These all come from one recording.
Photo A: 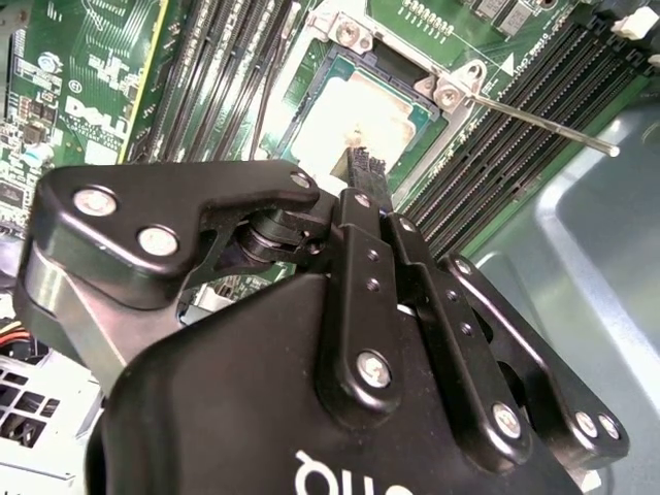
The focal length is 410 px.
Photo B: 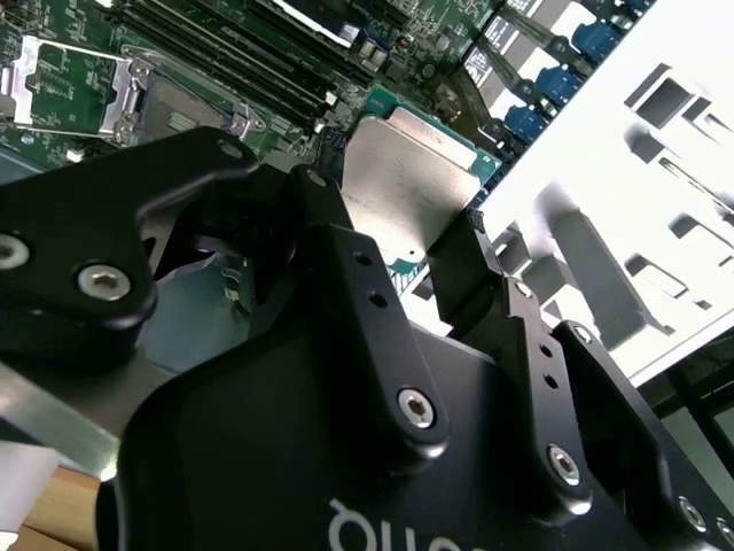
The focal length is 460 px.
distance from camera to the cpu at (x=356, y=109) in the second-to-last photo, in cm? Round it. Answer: That's 17 cm.
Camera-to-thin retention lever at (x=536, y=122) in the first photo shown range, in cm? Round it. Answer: Roughly 13 cm from the viewpoint.
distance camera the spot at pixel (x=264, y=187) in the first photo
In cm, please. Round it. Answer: Roughly 11 cm.
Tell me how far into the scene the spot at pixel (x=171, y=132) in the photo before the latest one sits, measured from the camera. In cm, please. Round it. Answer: I'd say 18 cm.
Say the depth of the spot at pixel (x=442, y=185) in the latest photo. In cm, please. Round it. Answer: Estimated at 15 cm.
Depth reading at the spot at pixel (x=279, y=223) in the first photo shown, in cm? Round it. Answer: Estimated at 11 cm.
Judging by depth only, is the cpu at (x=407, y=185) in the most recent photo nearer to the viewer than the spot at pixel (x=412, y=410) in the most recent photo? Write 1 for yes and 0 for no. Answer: 0
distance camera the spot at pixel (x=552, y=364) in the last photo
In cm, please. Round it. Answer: Around 10 cm.
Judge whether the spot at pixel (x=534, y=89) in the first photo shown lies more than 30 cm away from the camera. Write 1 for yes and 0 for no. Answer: 0
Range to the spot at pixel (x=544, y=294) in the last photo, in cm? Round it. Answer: Around 39 cm.
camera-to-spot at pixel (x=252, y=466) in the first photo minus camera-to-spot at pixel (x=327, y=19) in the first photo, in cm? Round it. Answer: Just about -10 cm.
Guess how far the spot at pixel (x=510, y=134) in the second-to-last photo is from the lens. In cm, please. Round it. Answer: I'd estimate 17 cm.
